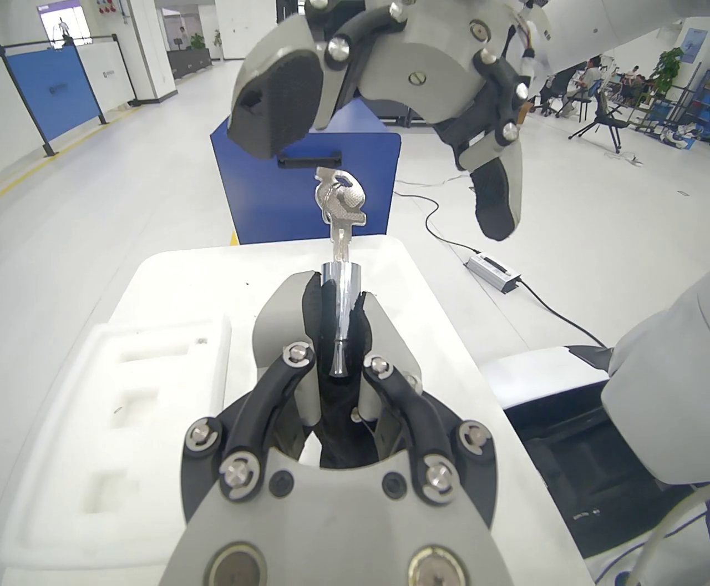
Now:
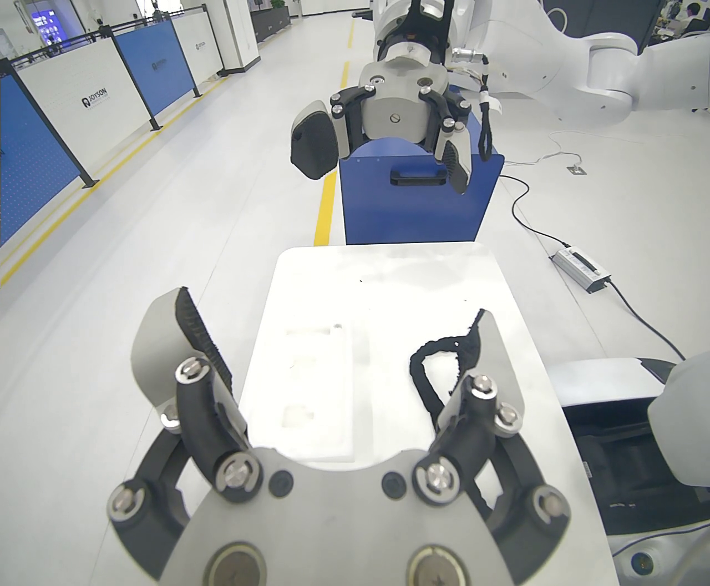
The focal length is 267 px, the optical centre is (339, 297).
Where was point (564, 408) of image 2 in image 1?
[506, 411]
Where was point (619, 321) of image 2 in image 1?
[536, 316]
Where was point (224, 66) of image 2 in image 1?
[136, 97]
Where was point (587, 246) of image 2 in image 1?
[495, 252]
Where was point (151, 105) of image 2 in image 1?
[46, 130]
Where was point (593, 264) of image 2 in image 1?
[503, 266]
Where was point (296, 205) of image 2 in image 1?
[206, 226]
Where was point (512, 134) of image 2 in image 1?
[419, 161]
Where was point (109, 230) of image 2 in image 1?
out of view
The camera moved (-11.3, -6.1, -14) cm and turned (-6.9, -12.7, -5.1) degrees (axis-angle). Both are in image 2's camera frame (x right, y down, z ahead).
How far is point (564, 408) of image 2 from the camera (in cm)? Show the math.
Match in image 1: (506, 411)
Lens distortion: too large to triangulate
Depth by eye ≈ 68.9 cm
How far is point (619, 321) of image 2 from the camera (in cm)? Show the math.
Match in image 1: (536, 316)
Lens distortion: too large to triangulate
Depth by eye ≈ 119.8 cm
